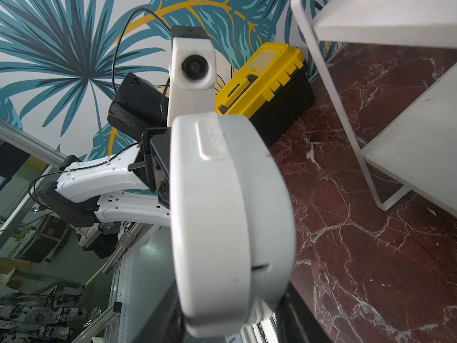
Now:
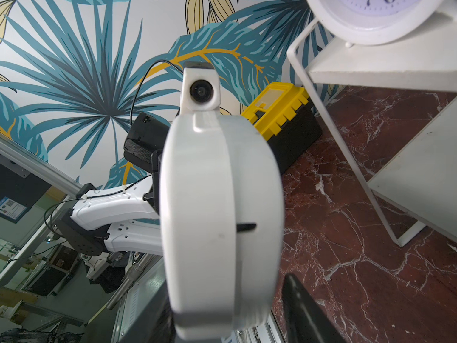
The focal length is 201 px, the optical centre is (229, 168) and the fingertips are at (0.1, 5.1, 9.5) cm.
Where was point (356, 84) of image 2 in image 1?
[368, 41]
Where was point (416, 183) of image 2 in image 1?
[409, 151]
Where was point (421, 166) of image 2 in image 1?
[416, 134]
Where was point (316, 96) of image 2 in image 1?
[319, 55]
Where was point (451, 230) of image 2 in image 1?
[438, 196]
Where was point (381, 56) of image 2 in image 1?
[399, 8]
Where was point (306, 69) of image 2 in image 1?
[311, 24]
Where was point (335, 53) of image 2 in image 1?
[345, 5]
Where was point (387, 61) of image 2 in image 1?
[406, 14]
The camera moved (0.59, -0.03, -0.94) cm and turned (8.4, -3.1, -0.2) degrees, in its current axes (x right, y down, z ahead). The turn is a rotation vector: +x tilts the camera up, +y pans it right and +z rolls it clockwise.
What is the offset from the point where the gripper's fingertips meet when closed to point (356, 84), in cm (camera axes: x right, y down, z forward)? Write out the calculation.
In image 1: (368, 41)
Lens distortion: small, but non-square pixels can throw off triangulation
Estimated depth ≈ 14.0 cm
Right of the camera ≈ 8.8 cm
Down from the camera ≈ -5.5 cm
Offset = (right, down, depth) - fingertips = (8.8, -5.5, 14.0) - (0.1, 5.1, 9.5) = (8.7, -10.6, 4.5) cm
If I closed now, would that point be between the fingertips? no
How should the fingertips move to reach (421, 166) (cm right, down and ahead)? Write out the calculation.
In image 1: (416, 134)
Lens distortion: small
Corrected for the turn = (416, 134) rotated by (-8.4, 3.1, 0.2) degrees = (435, 163)
Disparity in x = 435 - 421 = 14 px
Pixels from centre = 435 - 229 = 206 px
Depth = (focal length * move right - pixels from centre * move ahead) / disparity = (201 * 0.59 - 206 * (-0.94)) / 14 = (118.59 - (-193.64)) / 14 = 312.23 / 14 = 22.3 cm
Right of the camera = (x - centre x) * depth / focal length = (421 - 229) * 22.3 / 201 = 21.3 cm
Down from the camera = (y - centre y) * depth / focal length = (166 - 168) * 22.3 / 201 = -0.2 cm
Offset = (right, down, depth) - fingertips = (21.3, -0.2, 22.3) - (0.1, 5.1, 9.5) = (21.2, -5.3, 12.8) cm
If I closed now, would that point be between the fingertips? no
